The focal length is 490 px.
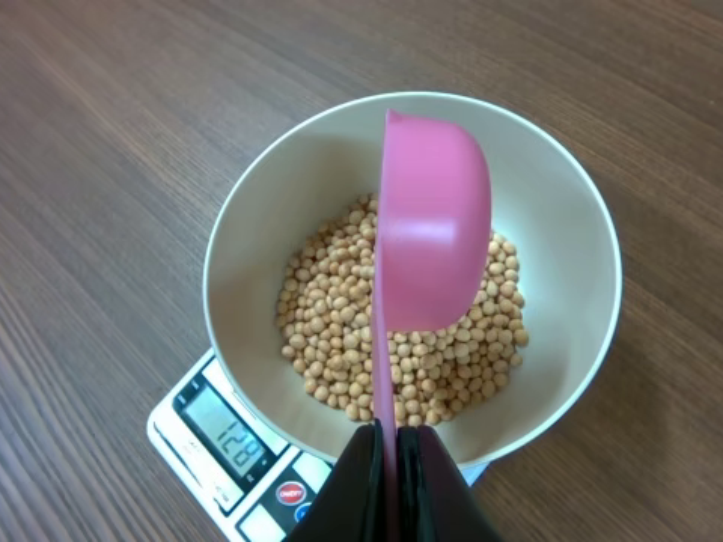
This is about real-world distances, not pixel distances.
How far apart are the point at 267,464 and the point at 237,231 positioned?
12.1cm

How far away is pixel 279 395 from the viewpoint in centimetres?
20.7

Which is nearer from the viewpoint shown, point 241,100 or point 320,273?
point 320,273

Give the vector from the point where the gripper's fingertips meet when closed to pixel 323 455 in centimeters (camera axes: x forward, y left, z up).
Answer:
(7.8, 2.0, -3.0)

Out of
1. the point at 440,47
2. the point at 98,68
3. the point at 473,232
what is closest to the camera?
the point at 473,232

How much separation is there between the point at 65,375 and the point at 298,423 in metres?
0.197

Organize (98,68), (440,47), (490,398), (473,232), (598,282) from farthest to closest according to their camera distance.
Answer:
1. (98,68)
2. (440,47)
3. (490,398)
4. (598,282)
5. (473,232)

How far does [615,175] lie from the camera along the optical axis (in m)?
0.310

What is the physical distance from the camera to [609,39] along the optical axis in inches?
14.03

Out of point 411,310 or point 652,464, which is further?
point 652,464

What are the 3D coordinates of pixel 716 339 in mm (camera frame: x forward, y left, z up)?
(259, -200, -39)

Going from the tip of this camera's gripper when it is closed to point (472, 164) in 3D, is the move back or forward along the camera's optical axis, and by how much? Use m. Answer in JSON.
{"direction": "forward", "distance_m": 0.036}

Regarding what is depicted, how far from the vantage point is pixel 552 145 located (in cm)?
20.5

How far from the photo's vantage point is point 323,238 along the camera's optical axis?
26.6 centimetres

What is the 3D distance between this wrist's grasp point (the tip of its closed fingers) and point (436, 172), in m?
0.071

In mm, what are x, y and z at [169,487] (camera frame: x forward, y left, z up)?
(274, 104, -118)

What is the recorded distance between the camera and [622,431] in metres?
0.248

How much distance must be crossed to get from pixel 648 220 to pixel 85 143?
0.409 m

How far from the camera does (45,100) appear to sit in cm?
41.4

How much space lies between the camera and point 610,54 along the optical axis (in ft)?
1.151

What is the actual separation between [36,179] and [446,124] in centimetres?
35.9

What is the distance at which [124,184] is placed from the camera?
36.6 centimetres

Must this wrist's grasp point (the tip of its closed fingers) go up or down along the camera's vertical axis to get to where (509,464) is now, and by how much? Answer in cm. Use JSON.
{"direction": "down", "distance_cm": 6.7}

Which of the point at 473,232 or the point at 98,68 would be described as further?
the point at 98,68

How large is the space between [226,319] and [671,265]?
25.4 centimetres

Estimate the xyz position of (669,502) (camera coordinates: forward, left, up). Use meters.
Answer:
(0.232, -0.154, -0.116)

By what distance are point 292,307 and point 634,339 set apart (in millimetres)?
191
